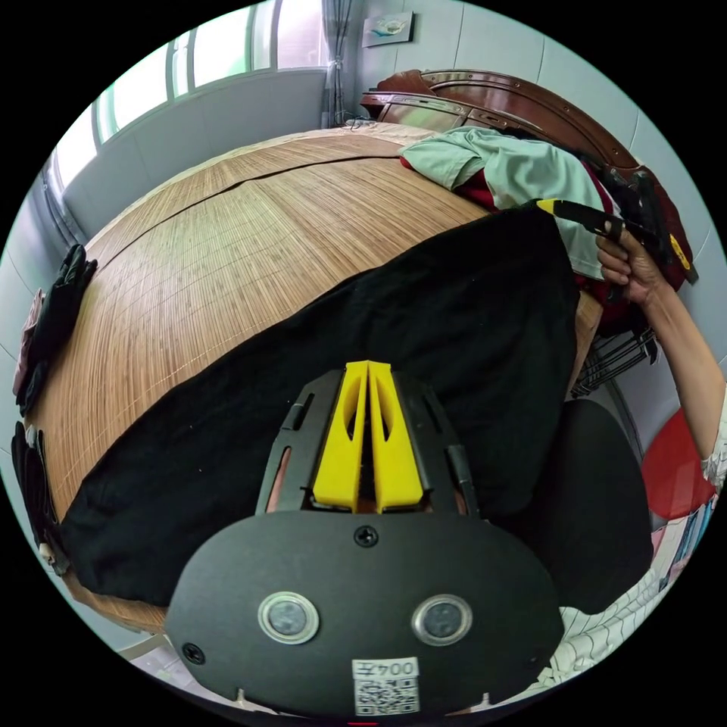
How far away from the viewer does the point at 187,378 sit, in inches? 7.1 inches
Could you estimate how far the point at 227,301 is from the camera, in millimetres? 224 millimetres
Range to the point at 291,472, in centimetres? 6.5 centimetres
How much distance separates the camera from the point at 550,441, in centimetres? 14.4 centimetres
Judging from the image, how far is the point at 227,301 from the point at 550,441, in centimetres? 37.8 centimetres
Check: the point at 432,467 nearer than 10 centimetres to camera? yep
